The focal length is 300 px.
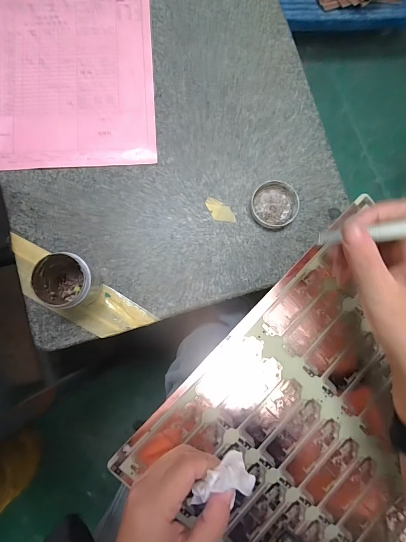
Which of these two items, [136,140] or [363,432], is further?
[136,140]

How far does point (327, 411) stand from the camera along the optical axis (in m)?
0.304

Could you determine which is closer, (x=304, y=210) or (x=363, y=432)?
(x=363, y=432)

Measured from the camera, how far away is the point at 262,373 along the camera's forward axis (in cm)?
29.2

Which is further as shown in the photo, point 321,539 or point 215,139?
point 215,139

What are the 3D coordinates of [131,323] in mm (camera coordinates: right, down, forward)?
(-85, 62, 353)

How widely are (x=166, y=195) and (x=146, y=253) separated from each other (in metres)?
0.078

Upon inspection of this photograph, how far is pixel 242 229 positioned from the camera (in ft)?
1.233

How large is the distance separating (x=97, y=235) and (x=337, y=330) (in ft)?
0.954

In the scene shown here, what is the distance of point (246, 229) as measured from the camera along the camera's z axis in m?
0.376

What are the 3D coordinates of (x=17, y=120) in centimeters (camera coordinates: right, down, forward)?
(-23.1, -18.7, 37.4)

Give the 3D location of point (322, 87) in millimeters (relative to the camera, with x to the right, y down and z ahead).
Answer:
(375, -577, 942)

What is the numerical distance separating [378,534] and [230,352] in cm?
25.2

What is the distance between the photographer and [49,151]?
371 mm

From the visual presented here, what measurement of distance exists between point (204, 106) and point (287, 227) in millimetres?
192

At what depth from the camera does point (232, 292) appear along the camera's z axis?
0.362 metres

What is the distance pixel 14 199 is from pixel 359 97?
1.029 metres

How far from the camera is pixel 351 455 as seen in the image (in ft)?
1.009

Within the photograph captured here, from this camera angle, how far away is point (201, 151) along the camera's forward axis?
38.3cm

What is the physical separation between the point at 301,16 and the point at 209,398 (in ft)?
3.339

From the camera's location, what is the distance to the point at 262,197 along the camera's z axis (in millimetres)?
377
